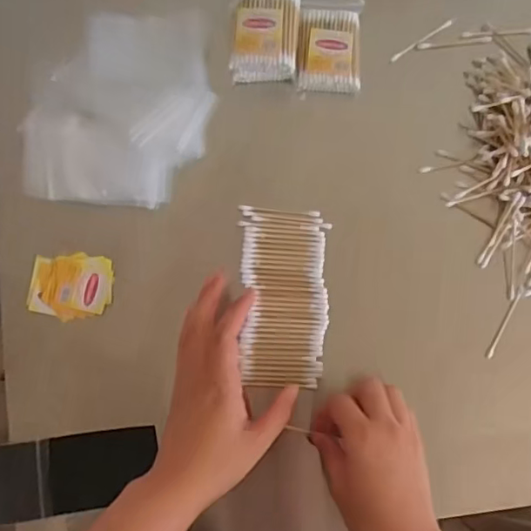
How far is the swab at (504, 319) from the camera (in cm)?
50.1
